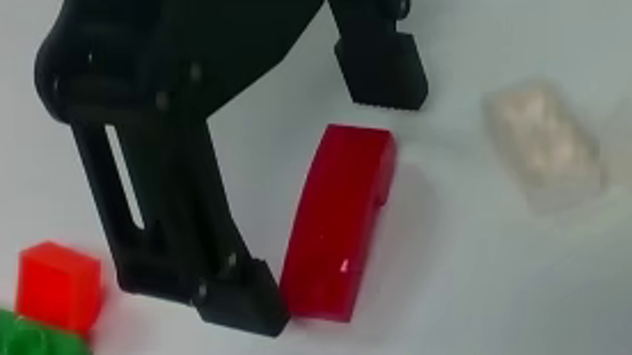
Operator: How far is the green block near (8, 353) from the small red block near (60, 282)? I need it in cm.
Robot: 1.9cm
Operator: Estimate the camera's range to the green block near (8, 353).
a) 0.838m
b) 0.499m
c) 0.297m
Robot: c
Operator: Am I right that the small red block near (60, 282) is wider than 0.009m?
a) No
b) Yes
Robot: b
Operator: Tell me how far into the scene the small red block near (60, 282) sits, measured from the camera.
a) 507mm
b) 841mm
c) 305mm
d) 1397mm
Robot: c
